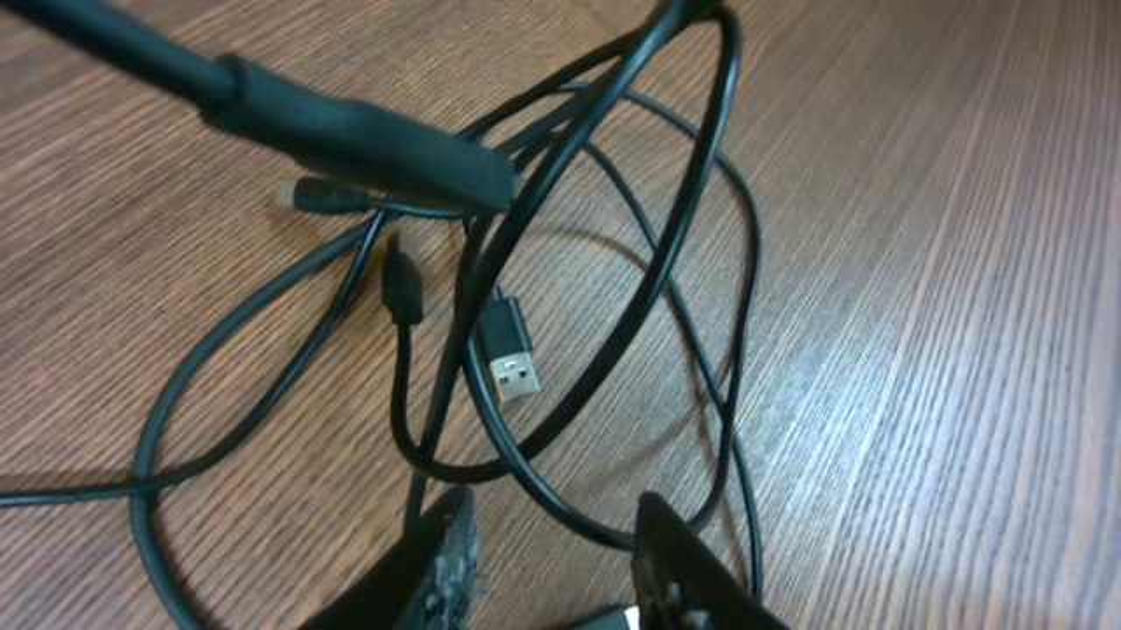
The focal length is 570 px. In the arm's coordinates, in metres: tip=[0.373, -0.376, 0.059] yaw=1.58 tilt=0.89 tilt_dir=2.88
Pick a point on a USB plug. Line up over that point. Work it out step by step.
USB plug: at (503, 338)
Spot straight below the gripper: (478, 528)
Offset right in the image: about 0.003 m
Offset up in the image: about 0.053 m
Image right, in the arm's axes = (cos(yaw), sin(yaw)) = (cos(1.58), sin(1.58)) = (-0.009, 1.000)
Image up, in the arm's axes = (-sin(yaw), cos(yaw)) = (-1.000, -0.009)
Move = offset right * image right + offset up * image up = 0.003 * (-0.009, 1.000) + 0.053 * (-1.000, -0.009) = (-0.053, 0.003) m
Goal = tip + move = (0.373, -0.376) + (-0.053, 0.003) = (0.320, -0.373) m
Length of the move = sqrt((-0.053)^2 + 0.003^2) = 0.053 m
Lined up to begin with (within 0.02 m)? 0.053 >= 0.02, so no
